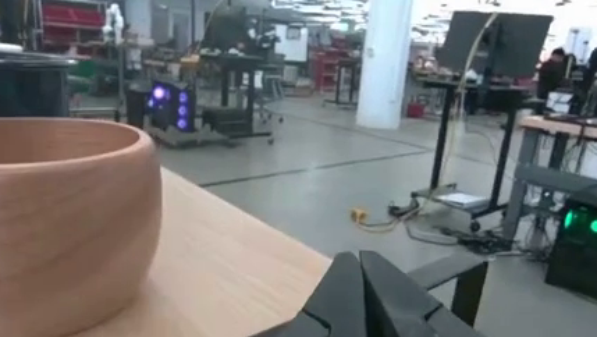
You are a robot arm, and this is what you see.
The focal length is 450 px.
<question>which is deeper pixel column 209, row 252 or pixel column 208, row 119
Answer in a sentence.</question>
<answer>Between pixel column 209, row 252 and pixel column 208, row 119, the object deeper in the scene is pixel column 208, row 119.</answer>
<question>Can you tell how far pixel column 423, row 151 is from the camera? Answer in a sentence.</question>
<answer>The camera is separated from pixel column 423, row 151 by 5.16 m.</answer>
<question>Estimate the distance that separates pixel column 209, row 252 and pixel column 206, row 277. Answer in a sentence.</question>
<answer>Going straight from pixel column 209, row 252 to pixel column 206, row 277 covers 0.03 m.</answer>
<question>Kindly provide the distance between pixel column 423, row 151 and pixel column 220, row 14. Answer in a sentence.</question>
<answer>Pixel column 423, row 151 and pixel column 220, row 14 sit about 2.76 m from each other.</answer>
<question>If you stretched a string from pixel column 208, row 119 straight to pixel column 221, row 229, how long would it be? Answer in a sentence.</question>
<answer>distance from pixel column 208, row 119 to pixel column 221, row 229 is roughly 4.61 m</answer>
<question>Taking pixel column 221, row 229 as the closer one, how much farther is pixel column 220, row 14? Answer in a sentence.</question>
<answer>In this image, pixel column 220, row 14 is behind pixel column 221, row 229 by roughly 4.90 m.</answer>
<question>How far is pixel column 206, row 277 from where the picture was taken? Answer in a sentence.</question>
<answer>Relative to the camera, pixel column 206, row 277 sits at a depth of 0.21 m.</answer>
